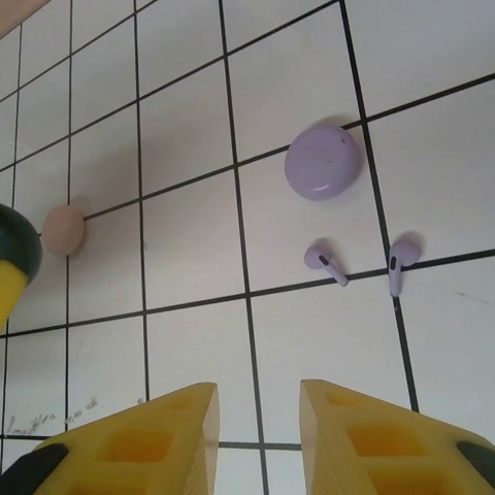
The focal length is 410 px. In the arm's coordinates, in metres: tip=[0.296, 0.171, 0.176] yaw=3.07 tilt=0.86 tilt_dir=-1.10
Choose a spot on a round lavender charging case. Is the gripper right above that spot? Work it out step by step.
Round lavender charging case: at (323, 160)
Going straight down, the gripper lands at: (406, 369)
Error right in the image: about -0.032 m
Error up in the image: about 0.127 m
Image right, in the arm's axes = (cos(yaw), sin(yaw)) = (cos(3.07), sin(3.07)) = (-0.997, 0.072)
Image up, in the arm's axes = (-sin(yaw), cos(yaw)) = (-0.072, -0.997)
Move = error right * image right + error up * image up = -0.032 * (-0.997, 0.072) + 0.127 * (-0.072, -0.997) = (0.023, -0.129) m
Goal = tip + move = (0.296, 0.171) + (0.023, -0.129) = (0.319, 0.042) m
Length of the move = sqrt(0.023^2 + (-0.129)^2) = 0.131 m
Lined up (within 0.02 m)? 0.131 >= 0.02, so no
